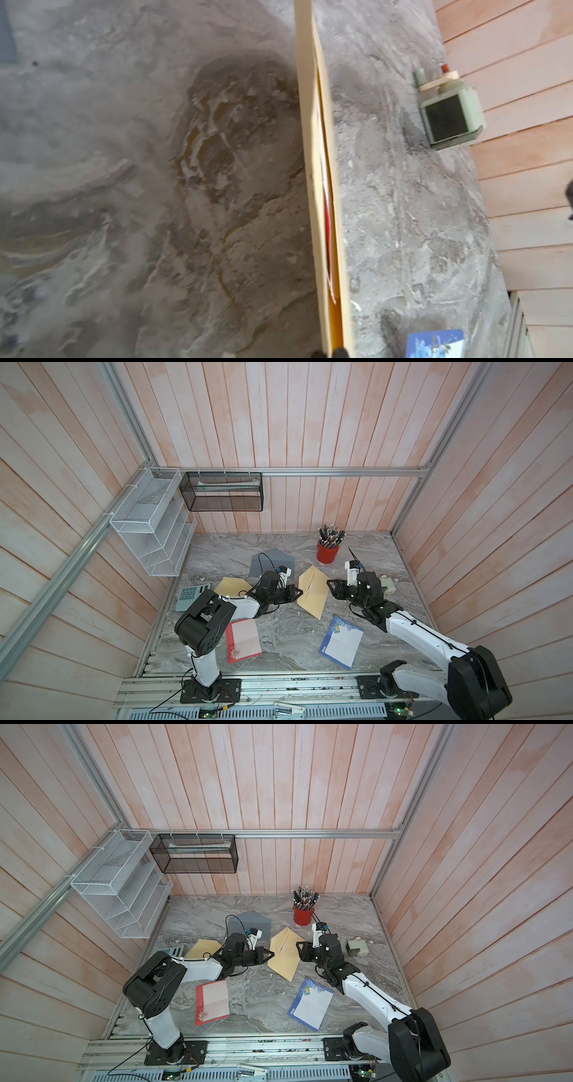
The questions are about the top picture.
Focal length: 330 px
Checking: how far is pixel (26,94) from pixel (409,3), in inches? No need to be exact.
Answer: Around 17 inches, point to point.
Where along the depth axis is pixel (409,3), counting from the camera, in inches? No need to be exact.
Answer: Roughly 17 inches from the viewpoint.
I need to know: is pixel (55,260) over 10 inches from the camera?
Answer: No
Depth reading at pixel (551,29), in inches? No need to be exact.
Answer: I'd estimate 18 inches.
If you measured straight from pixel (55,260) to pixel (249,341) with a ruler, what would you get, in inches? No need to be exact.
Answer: Somewhere around 3 inches.
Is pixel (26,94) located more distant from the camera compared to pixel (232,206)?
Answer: No
